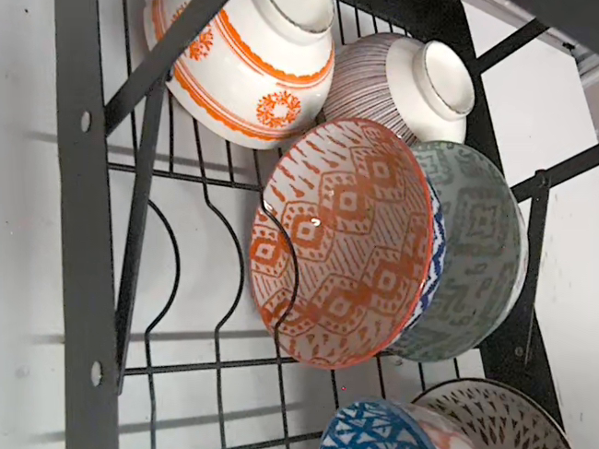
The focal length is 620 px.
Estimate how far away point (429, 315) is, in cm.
34.7
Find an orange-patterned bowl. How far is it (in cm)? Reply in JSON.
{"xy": [345, 215], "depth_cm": 35.3}
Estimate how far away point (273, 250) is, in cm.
34.6
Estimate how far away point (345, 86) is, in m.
0.385
